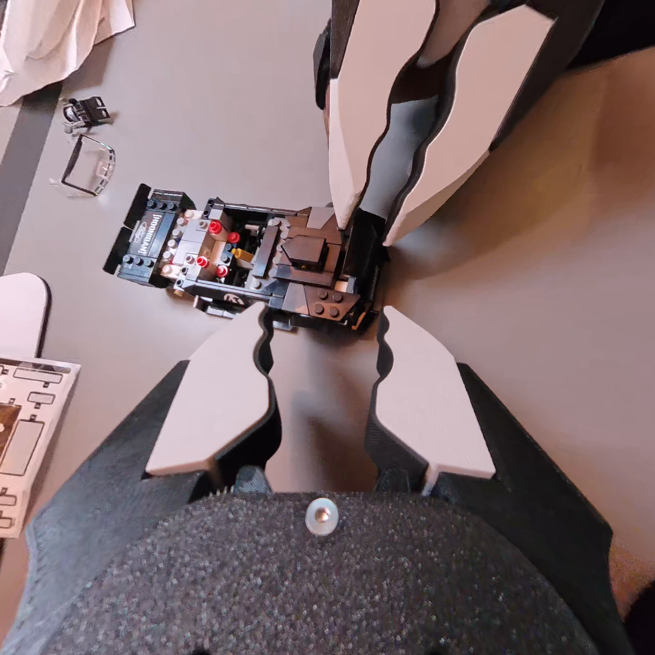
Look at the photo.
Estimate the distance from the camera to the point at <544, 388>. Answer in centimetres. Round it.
14 cm
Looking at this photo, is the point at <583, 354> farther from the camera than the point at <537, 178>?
nope
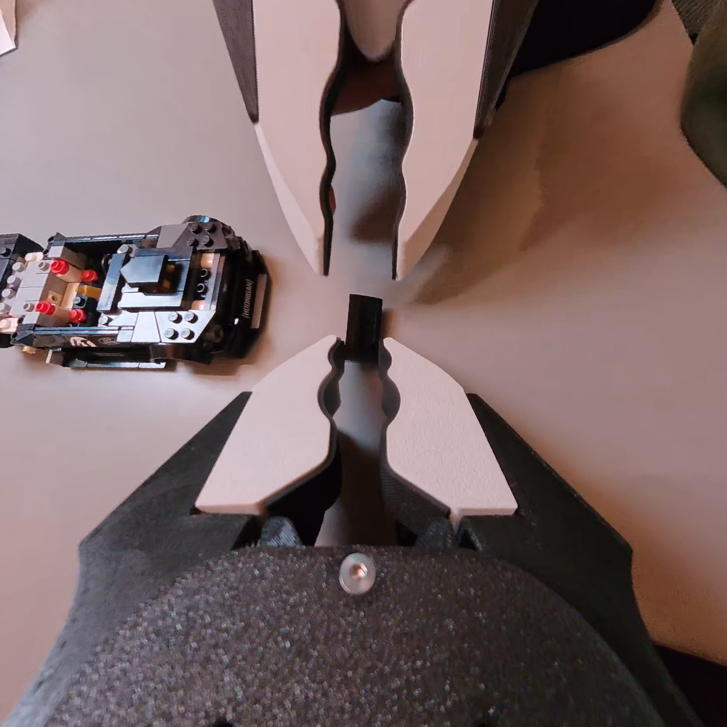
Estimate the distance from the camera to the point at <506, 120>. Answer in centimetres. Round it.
18 cm
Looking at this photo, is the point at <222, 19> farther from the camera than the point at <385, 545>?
nope
